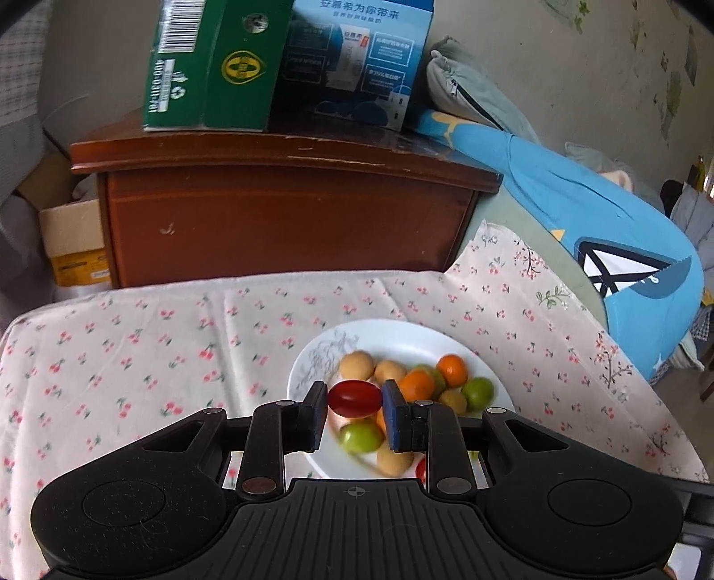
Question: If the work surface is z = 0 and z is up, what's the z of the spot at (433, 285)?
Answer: It's 0.0 centimetres up.

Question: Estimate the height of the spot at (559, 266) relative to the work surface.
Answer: Its height is 11.2 centimetres.

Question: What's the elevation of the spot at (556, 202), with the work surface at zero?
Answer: It's 17.5 centimetres up.

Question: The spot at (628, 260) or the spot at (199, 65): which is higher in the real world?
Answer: It's the spot at (199, 65).

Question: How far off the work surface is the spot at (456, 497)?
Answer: Its height is 16.9 centimetres.

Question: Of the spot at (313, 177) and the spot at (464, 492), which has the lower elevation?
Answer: The spot at (313, 177) is lower.

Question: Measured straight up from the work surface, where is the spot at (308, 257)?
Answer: It's 2.5 centimetres up.

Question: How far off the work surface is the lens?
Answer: The camera is at 22.8 centimetres.

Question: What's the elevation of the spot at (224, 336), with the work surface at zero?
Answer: It's 0.0 centimetres up.

